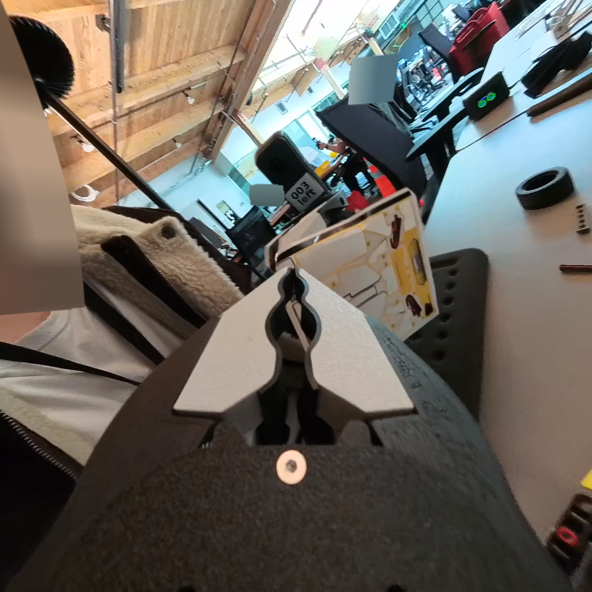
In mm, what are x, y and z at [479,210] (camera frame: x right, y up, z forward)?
(258, 120, 349)

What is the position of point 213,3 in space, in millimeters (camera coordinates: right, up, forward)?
(-1158, 4120, 3499)

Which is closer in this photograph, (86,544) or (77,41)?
(86,544)

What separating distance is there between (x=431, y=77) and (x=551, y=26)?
18.140ft

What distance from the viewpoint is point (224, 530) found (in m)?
0.042

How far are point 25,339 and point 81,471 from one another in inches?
4.81

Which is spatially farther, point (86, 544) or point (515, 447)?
point (515, 447)

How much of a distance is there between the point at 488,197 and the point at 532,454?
1.133 feet

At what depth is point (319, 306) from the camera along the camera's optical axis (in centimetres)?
10.1

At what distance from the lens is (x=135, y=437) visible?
58 mm

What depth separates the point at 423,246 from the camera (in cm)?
18.2

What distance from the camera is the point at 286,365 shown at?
0.976 ft

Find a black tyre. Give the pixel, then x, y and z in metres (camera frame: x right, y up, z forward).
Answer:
(544, 189), at (0.258, 0.111, 0.258)

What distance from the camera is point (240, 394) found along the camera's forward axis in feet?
0.221

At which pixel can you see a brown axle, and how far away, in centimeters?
(575, 268), 20.0 centimeters

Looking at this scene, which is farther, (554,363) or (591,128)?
(591,128)

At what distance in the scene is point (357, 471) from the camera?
49 mm

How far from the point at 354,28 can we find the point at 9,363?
699.4 centimetres

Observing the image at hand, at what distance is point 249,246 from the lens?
6.684ft
